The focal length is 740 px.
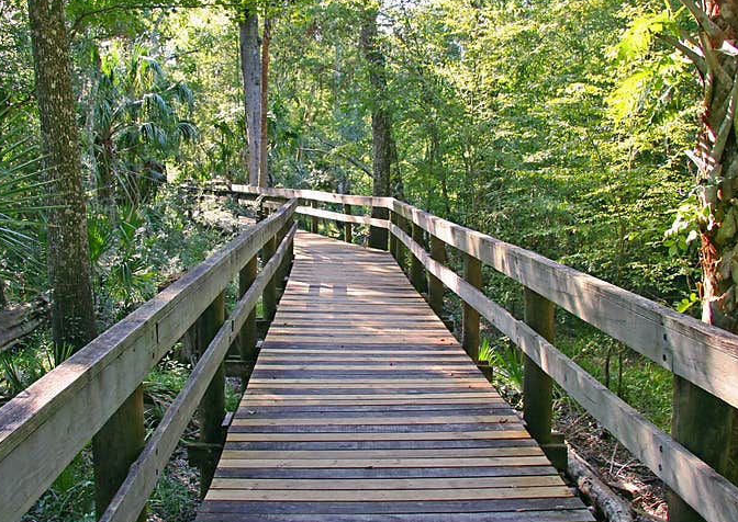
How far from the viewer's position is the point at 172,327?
2.93 metres

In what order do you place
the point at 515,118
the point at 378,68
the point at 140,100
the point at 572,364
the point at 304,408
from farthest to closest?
the point at 140,100 → the point at 378,68 → the point at 515,118 → the point at 304,408 → the point at 572,364

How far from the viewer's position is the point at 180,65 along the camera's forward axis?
3189cm

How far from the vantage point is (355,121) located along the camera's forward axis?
27.1 metres

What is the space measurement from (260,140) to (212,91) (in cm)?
1575

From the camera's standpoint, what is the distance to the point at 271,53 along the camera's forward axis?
31213mm

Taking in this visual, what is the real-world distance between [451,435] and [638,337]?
1755 mm

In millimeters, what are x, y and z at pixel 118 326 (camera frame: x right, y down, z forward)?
(-837, 218, 2443)

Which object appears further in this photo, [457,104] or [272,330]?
[457,104]

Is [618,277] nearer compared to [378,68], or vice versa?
[618,277]

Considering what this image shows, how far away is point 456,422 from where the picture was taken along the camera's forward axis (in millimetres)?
4368

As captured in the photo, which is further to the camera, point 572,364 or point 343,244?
point 343,244

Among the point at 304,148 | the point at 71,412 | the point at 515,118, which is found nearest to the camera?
the point at 71,412

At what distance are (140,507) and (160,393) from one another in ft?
13.3

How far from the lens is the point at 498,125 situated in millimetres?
12438

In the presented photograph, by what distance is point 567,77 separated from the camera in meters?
11.4

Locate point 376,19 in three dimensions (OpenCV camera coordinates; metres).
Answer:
(0.14, -4.93, 15.37)

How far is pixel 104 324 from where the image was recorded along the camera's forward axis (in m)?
7.77

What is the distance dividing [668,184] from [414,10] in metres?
8.25

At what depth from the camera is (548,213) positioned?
11841 millimetres

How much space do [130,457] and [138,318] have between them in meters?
0.49

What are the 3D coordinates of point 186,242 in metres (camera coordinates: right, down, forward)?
(-3.17, -0.31, 12.78)

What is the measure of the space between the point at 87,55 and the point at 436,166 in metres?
6.64
